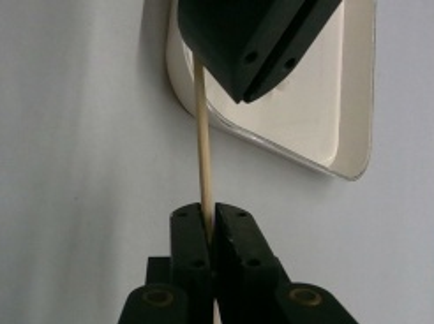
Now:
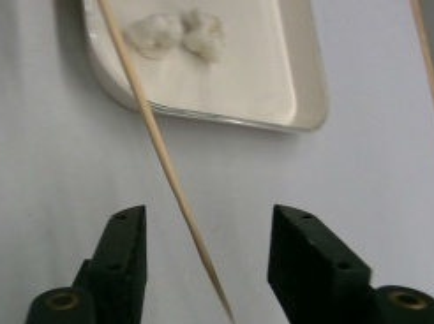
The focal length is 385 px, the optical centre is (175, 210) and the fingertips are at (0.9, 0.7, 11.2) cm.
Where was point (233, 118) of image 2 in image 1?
[281, 148]
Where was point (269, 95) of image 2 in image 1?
[315, 134]
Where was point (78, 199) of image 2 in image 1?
[124, 194]
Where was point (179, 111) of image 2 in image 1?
[236, 128]
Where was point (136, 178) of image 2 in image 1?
[180, 186]
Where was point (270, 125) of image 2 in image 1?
[314, 164]
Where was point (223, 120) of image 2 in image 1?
[271, 147]
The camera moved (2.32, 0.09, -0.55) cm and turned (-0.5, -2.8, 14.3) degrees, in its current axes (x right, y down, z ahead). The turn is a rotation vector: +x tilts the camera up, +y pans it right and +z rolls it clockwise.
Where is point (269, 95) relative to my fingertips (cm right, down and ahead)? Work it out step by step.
Same point in image 1: (315, 134)
Lens distortion: small
Corrected for the turn = (315, 134) rotated by (0.5, 2.8, -14.3) degrees = (313, 94)
Disparity in x = 313 - 269 = 44 px
Pixels from centre = 313 - 175 = 138 px
Depth = (focal length × move right - pixels from centre × move ahead) / disparity = (385 × 2.32 - 138 × (-0.55)) / 44 = (893.2 - (-75.9)) / 44 = 969.1 / 44 = 22.0 cm
Right of the camera = (x - centre x) × depth / focal length = (269 - 175) × 22.0 / 385 = 5.4 cm
Down from the camera = (y - centre y) × depth / focal length = (95 - 210) × 22.0 / 385 = -6.6 cm
Offset = (right, down, depth) - fingertips = (5.4, -6.6, 22.0) - (0.9, 0.7, 11.2) = (4.5, -7.3, 10.8) cm
If I closed now, would that point be between the fingertips? no
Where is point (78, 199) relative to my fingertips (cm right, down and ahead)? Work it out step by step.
Same point in image 1: (124, 194)
Lens distortion: small
Corrected for the turn = (124, 194) rotated by (0.5, 2.8, -14.3) degrees = (140, 201)
Disparity in x = 140 - 78 = 62 px
Pixels from centre = 140 - 175 = -35 px
Depth = (focal length × move right - pixels from centre × move ahead) / disparity = (385 × 2.32 - (-35) × (-0.55)) / 62 = (893.2 - 19.25) / 62 = 873.95 / 62 = 14.1 cm
Right of the camera = (x - centre x) × depth / focal length = (78 - 175) × 14.1 / 385 = -3.6 cm
Down from the camera = (y - centre y) × depth / focal length = (199 - 210) × 14.1 / 385 = -0.4 cm
Offset = (right, down, depth) - fingertips = (-3.6, -0.4, 14.1) - (0.9, 0.7, 11.2) = (-4.5, -1.1, 2.9) cm
If I closed now, would that point be between the fingertips? no
